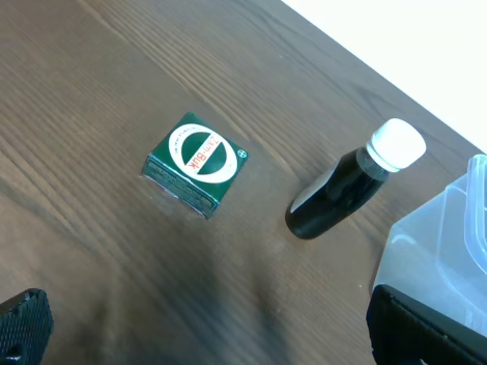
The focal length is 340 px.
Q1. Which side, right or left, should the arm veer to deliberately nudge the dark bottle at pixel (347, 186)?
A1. right

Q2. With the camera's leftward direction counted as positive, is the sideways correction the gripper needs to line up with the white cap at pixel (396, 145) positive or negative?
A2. negative

